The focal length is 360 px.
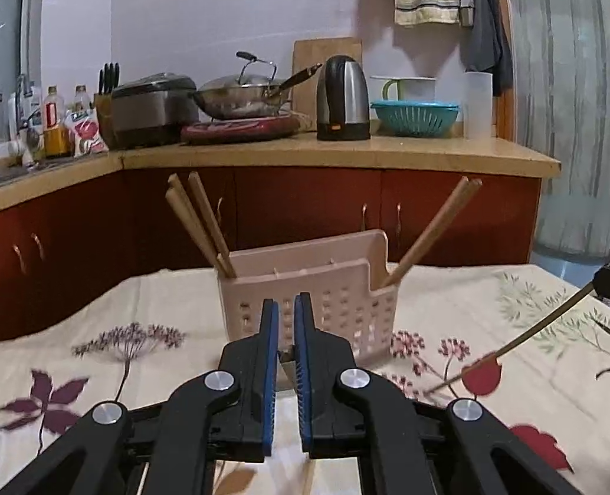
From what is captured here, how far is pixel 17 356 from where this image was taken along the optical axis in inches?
14.73

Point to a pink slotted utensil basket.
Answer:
[318,298]

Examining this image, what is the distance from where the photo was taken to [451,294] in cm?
54.9

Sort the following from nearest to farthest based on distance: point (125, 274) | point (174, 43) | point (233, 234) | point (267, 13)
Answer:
point (233, 234), point (125, 274), point (267, 13), point (174, 43)

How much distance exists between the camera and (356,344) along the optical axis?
1.239 ft

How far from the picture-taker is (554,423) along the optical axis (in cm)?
27.7

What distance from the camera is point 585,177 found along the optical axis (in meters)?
1.279

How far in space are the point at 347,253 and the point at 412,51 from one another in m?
1.068

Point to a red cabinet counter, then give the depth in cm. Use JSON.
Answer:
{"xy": [341, 155], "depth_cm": 76.7}

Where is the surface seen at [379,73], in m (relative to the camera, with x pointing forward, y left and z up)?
(1.189, -0.278, 0.625)

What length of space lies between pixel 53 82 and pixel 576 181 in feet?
7.715

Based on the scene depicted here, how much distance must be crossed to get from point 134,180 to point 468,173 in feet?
2.907

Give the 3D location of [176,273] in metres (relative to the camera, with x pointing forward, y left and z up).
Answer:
(0.678, 0.252, -0.053)

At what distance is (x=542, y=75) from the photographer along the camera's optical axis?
3.920ft

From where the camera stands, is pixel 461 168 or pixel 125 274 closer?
pixel 461 168

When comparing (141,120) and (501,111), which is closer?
(141,120)

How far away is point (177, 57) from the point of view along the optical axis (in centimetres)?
134.4

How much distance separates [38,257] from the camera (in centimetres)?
67.4

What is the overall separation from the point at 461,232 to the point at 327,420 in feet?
2.600
